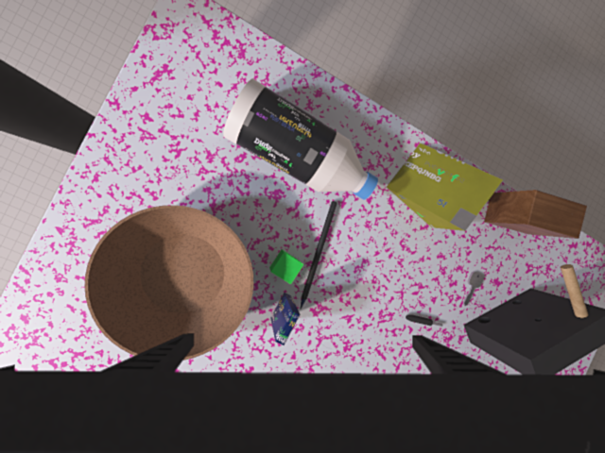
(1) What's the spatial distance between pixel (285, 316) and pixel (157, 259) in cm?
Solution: 15.6
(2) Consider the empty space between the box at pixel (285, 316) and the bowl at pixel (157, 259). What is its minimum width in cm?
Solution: 3.7
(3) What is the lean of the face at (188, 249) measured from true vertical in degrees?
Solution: 90
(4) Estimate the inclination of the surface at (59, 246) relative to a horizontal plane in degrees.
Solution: 0
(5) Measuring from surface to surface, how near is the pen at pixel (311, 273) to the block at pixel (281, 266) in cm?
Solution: 1.5
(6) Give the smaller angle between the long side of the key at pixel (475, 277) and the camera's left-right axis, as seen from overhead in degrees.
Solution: 66
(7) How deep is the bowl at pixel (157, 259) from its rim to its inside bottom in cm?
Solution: 4.6
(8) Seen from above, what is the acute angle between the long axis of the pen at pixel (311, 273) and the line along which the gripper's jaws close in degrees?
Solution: 73
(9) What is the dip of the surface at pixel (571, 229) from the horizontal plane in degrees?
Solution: 1
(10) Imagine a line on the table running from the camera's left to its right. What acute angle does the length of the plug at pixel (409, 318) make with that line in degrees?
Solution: 16
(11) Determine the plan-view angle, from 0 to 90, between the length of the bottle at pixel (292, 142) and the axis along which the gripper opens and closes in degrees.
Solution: 29
